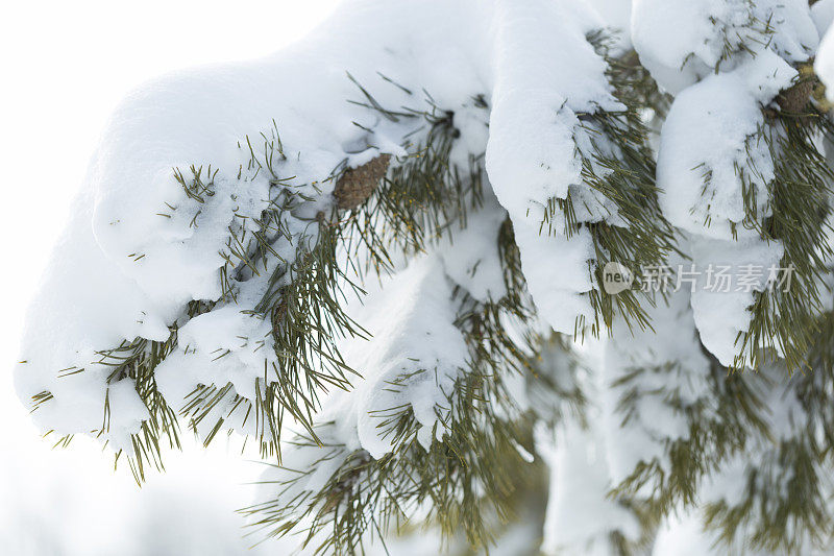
- nearer the camera, the pine cone at pixel (360, 183) or the point at (103, 298): the point at (103, 298)
- depth reading for the point at (206, 146): 0.370 m
- the point at (246, 174) distance from viewpoint: 0.376 m
- the point at (805, 86) distance from lens: 0.405 m
